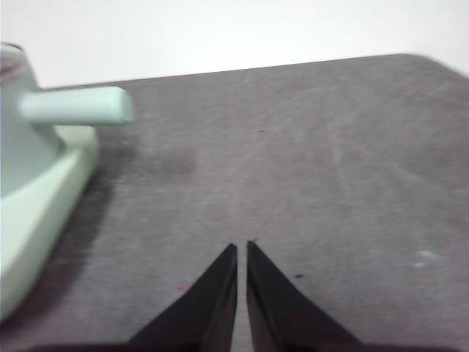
How broad is the steamer handle?
Something like 28 mm.
Longest visible extent of the steamer handle?
Best guess, 88 mm.
What is the distance between the camera and the steamer handle?
Roughly 259 mm from the viewpoint.
